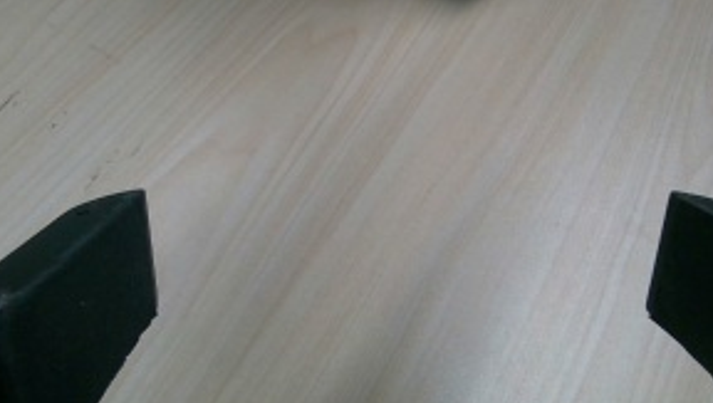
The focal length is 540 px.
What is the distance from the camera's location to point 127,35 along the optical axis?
0.816 feet

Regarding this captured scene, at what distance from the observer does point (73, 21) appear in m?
0.251

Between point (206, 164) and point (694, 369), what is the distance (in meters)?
0.206

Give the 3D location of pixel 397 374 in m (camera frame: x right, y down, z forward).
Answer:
(0.015, 0.062, 0.197)

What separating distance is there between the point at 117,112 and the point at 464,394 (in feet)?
0.602

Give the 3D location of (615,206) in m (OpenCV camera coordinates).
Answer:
(0.109, 0.002, 0.227)

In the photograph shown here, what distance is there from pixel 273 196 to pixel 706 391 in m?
0.179

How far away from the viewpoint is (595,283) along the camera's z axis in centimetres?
21.4

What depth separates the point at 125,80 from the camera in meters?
0.239

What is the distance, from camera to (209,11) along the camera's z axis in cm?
25.7

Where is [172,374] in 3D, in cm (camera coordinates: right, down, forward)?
(-6.6, 6.2, 19.3)

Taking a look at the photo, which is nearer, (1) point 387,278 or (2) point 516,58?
(1) point 387,278

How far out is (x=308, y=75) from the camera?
24.6 centimetres

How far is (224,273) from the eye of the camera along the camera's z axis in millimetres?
208

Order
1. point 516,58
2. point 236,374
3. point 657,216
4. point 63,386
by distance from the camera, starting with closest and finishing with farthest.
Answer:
point 63,386, point 236,374, point 657,216, point 516,58

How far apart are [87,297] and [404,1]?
0.760 feet

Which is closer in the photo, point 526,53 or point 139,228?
point 139,228

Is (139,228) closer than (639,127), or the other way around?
(139,228)

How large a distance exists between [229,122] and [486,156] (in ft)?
0.373

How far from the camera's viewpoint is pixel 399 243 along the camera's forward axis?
8.53 inches

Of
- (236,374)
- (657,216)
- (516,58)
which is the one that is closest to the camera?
(236,374)

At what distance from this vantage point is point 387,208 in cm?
22.2

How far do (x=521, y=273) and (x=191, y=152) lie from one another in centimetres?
14.5
